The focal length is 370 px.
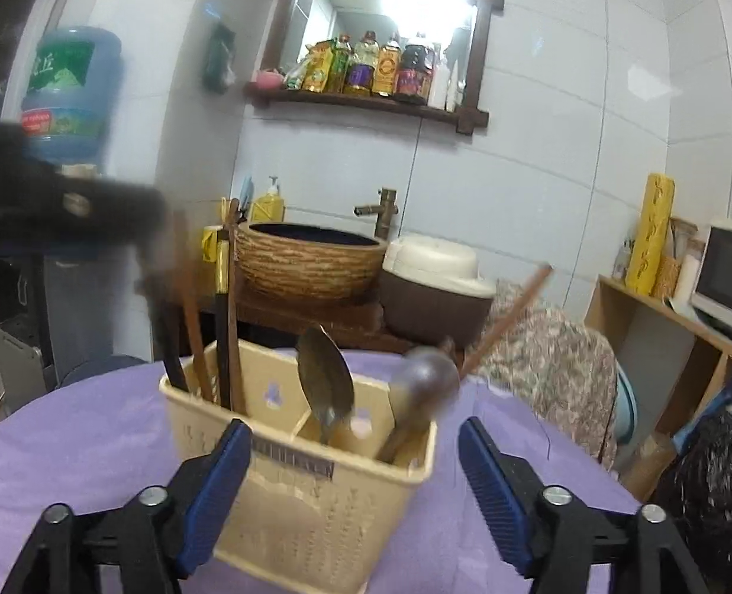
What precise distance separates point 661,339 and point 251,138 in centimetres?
148.8

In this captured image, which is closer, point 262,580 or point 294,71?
point 262,580

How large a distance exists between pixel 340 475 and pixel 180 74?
3.238ft

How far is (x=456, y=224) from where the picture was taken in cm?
109.7

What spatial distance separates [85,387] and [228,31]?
101.8 cm

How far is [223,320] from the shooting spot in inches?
8.47

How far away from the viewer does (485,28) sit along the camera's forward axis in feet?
2.91

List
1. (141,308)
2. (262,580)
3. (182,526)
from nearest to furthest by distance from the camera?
(182,526) < (262,580) < (141,308)

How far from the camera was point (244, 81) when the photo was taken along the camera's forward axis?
102.3 cm

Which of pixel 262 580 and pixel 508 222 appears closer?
pixel 262 580

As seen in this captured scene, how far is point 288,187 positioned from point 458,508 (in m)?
1.07

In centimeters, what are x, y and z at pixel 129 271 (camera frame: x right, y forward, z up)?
(-64.3, 84.3, 8.3)

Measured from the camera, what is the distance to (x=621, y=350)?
1.07 meters

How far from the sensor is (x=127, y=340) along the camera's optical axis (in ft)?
2.96

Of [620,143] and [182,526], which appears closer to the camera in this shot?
[182,526]

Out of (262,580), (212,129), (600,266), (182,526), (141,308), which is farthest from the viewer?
(600,266)

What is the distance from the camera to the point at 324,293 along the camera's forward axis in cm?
79.1

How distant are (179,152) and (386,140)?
2.013ft

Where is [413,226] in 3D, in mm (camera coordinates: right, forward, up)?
(148, 1119, 221)

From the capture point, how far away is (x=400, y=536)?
258mm

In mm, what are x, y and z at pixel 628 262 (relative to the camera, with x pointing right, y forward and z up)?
(841, 943, 131)

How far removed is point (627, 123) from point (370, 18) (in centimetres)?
93.1

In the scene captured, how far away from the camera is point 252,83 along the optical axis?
1.02 meters
